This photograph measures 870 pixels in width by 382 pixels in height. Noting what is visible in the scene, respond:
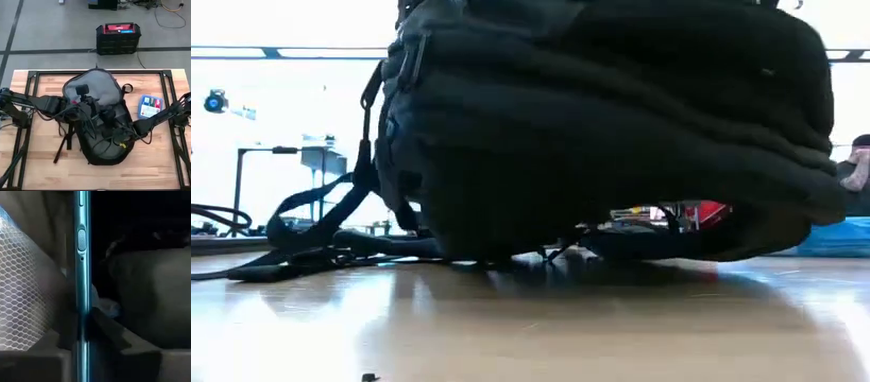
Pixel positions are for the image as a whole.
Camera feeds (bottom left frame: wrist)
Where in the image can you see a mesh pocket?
[2,286]

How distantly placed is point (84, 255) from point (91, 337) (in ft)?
0.146

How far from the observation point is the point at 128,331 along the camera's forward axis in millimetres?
75

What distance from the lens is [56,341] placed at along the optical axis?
62 millimetres

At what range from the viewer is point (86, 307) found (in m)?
0.095

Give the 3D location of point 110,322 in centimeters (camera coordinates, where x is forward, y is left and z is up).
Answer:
(8.3, -0.7, -1.7)

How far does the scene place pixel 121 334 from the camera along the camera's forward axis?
0.071 m

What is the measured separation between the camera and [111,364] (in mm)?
66

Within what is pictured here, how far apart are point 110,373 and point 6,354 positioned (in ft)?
0.154

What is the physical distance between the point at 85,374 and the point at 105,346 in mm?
33

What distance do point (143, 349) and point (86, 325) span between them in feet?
0.132

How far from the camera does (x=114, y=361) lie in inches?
2.49

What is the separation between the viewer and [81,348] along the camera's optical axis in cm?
9.2

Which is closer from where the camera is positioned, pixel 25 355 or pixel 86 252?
pixel 25 355

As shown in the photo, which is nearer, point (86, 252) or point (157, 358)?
point (157, 358)

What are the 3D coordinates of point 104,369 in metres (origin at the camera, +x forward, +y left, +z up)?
(0.075, -0.004, -0.036)

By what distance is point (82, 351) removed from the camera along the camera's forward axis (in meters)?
0.092
